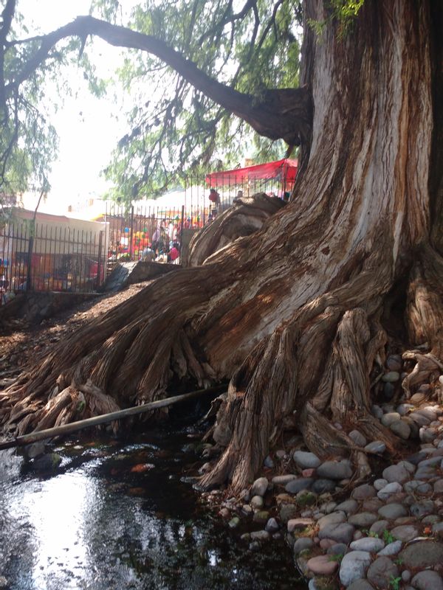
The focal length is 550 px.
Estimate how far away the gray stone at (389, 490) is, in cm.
355.5
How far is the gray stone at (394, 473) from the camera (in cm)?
373.0
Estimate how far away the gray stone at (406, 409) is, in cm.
462.9
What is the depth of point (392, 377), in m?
5.133
